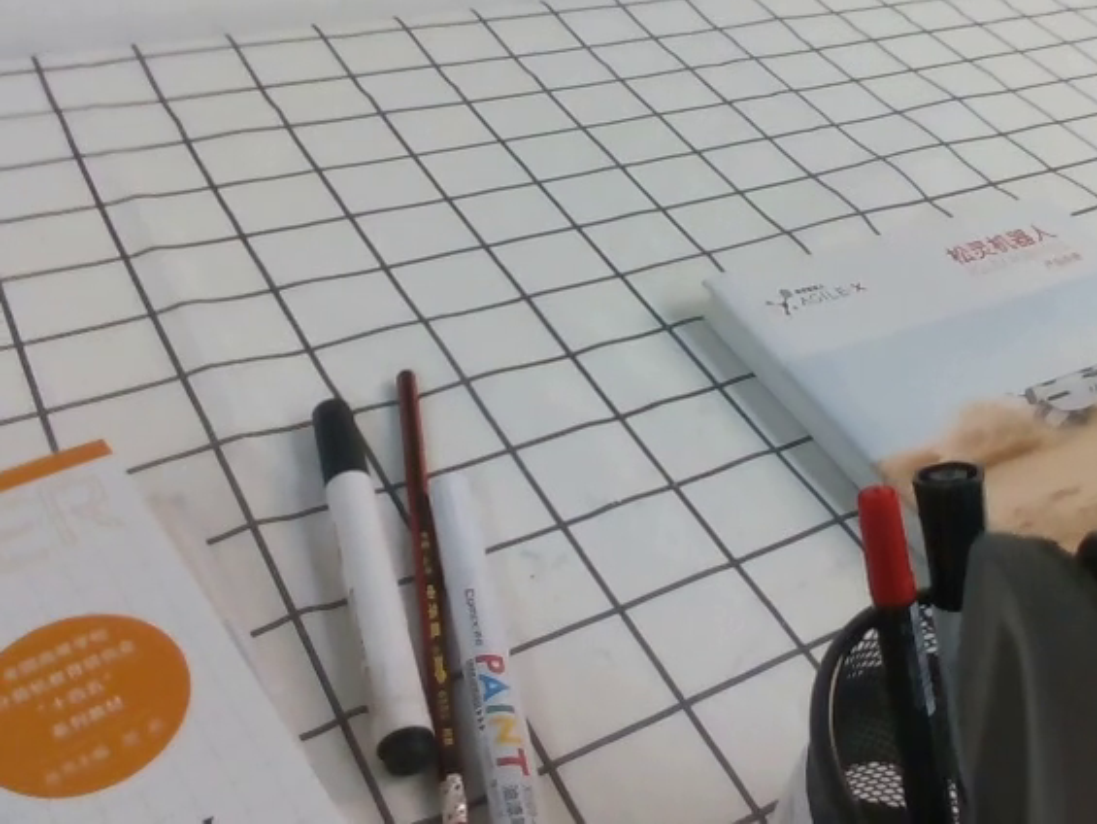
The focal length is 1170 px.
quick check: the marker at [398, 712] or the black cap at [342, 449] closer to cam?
marker
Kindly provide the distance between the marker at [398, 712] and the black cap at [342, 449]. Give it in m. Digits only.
0.105
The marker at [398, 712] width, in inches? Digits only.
0.6
